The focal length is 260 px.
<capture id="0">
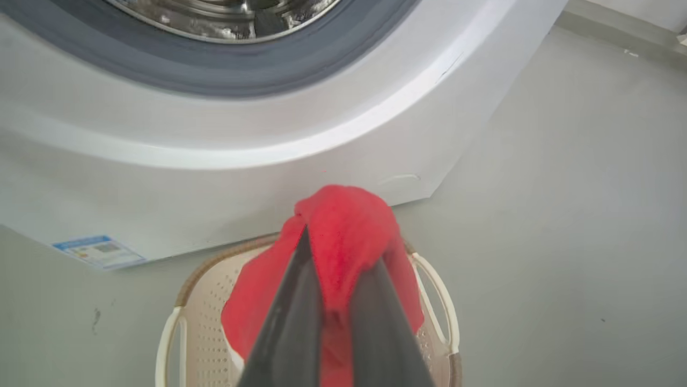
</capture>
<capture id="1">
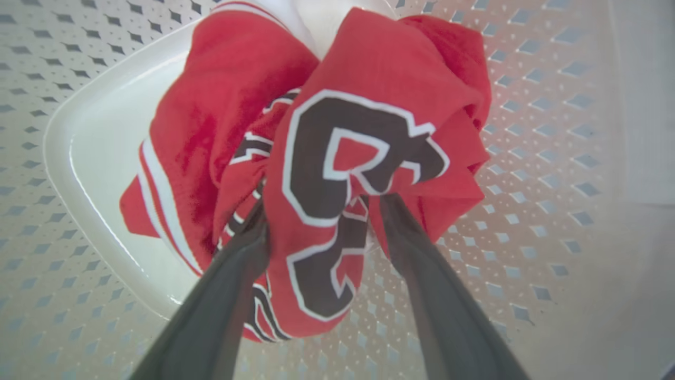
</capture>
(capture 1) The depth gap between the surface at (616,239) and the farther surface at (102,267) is 62 mm.
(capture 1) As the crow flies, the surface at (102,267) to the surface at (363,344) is 173 mm.
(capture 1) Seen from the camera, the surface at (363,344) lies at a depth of 152 mm.
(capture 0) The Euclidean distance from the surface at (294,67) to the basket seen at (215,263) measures 252 mm.
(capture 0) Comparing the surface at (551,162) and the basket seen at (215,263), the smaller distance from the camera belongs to the basket seen at (215,263).
